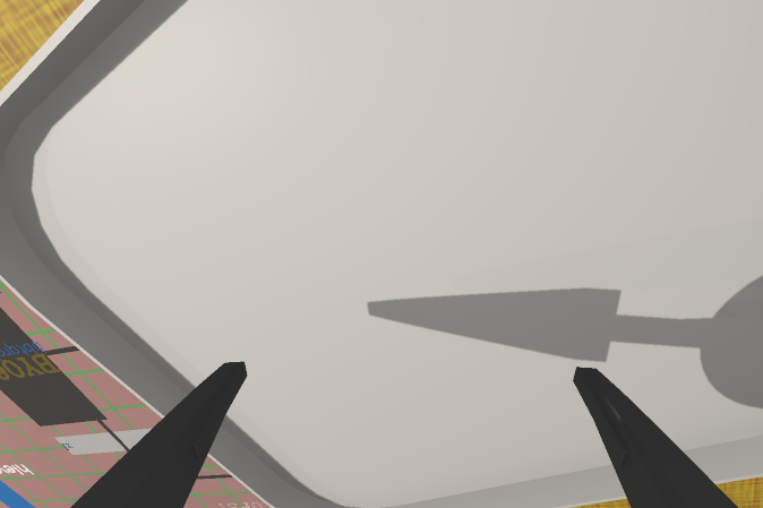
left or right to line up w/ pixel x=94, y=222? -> left
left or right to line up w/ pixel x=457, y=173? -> right
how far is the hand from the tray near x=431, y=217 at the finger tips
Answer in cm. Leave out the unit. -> 4.8
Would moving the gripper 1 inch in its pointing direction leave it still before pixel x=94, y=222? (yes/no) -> Yes
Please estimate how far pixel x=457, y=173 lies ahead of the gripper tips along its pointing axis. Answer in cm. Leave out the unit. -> 2.7
